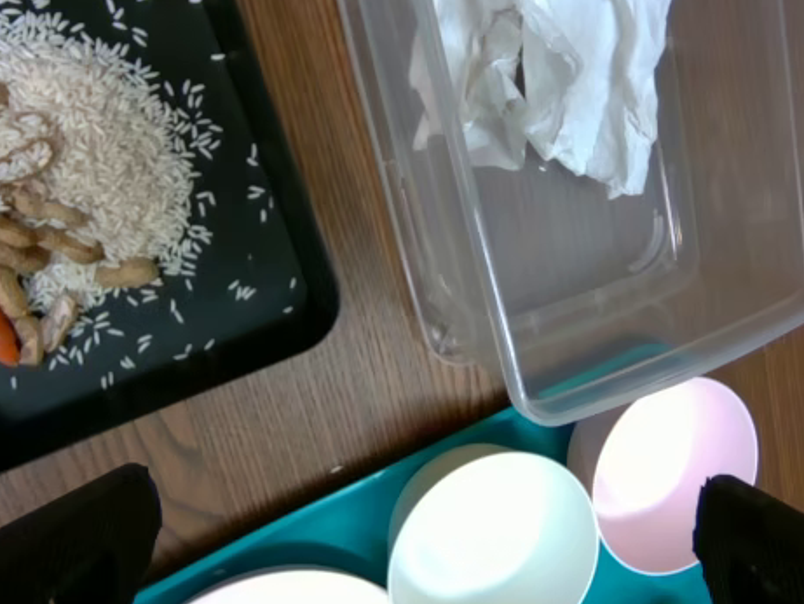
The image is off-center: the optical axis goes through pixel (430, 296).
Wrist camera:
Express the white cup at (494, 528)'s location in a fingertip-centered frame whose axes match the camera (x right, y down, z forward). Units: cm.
(4.0, 10.5, 24.5)

